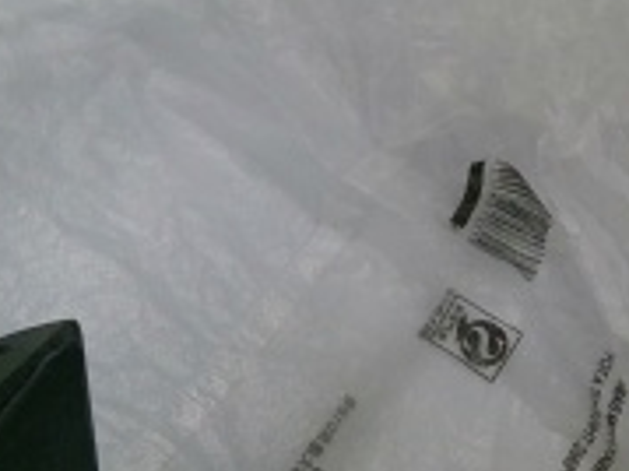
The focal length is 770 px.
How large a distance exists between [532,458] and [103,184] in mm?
124

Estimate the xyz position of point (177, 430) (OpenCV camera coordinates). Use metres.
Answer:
(-0.030, 0.043, 0.165)

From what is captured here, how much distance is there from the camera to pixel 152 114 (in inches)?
8.23

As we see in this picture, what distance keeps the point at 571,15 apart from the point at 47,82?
0.169 meters

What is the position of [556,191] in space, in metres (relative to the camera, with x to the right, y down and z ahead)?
(0.070, -0.012, 0.219)

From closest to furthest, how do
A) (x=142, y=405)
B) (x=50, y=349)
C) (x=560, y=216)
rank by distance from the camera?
(x=50, y=349) → (x=142, y=405) → (x=560, y=216)

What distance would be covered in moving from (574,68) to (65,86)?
0.511 ft

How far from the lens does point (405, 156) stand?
8.49 inches

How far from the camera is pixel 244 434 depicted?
0.167 meters

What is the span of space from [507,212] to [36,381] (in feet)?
0.508

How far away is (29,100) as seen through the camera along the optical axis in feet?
0.674

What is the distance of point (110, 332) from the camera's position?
0.174m

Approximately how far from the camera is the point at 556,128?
23.3 cm

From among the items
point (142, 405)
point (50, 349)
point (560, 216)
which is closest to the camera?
point (50, 349)

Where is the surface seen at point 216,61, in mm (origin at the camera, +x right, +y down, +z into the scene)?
(-27, -48, 222)

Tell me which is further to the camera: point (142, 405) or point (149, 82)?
point (149, 82)

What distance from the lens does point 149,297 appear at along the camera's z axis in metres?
0.180

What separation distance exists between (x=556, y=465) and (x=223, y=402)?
3.12 inches

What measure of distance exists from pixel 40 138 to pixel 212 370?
0.250ft

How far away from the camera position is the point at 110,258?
183 millimetres

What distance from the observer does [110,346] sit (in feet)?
0.565

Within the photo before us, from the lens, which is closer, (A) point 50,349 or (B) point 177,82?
(A) point 50,349
